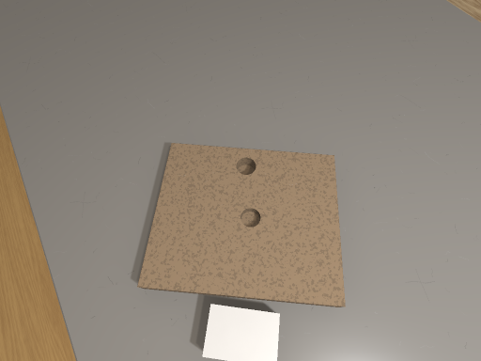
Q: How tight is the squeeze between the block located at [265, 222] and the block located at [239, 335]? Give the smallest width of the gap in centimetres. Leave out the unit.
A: 0.8
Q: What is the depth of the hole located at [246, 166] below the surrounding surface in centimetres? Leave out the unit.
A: 1.6
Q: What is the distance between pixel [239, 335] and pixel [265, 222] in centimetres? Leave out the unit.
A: 9.7
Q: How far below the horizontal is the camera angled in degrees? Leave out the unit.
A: 64
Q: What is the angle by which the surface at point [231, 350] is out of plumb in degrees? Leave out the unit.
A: 90
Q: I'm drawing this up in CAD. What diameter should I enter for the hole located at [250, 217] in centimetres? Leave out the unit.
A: 1.9
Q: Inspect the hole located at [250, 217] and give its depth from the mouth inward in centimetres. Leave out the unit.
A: 1.0
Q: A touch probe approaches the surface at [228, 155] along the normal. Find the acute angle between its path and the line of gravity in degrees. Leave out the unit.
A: 0
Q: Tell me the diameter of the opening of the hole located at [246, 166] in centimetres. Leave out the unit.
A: 2.1
